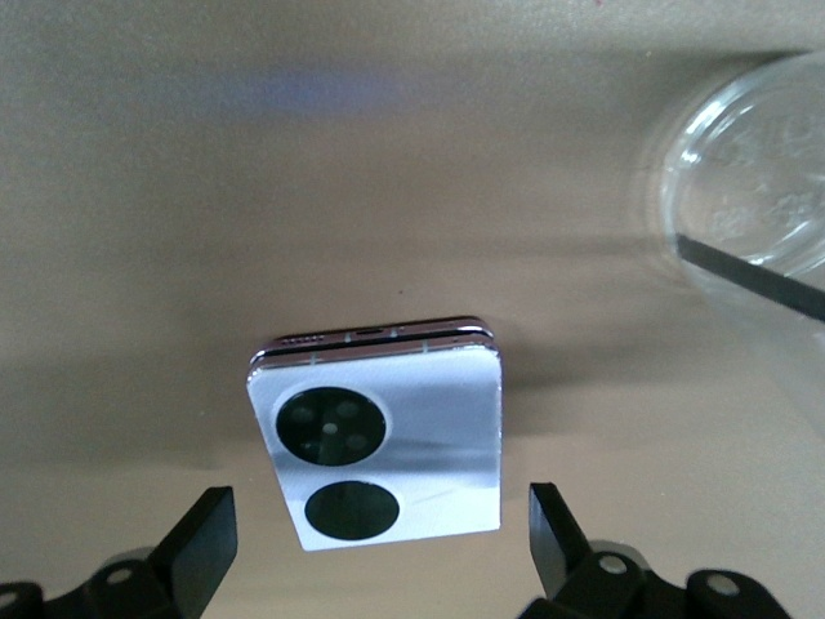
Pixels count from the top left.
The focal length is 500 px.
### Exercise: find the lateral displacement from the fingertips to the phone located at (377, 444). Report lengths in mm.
1 mm to the left

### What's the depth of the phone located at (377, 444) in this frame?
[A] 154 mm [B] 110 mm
A

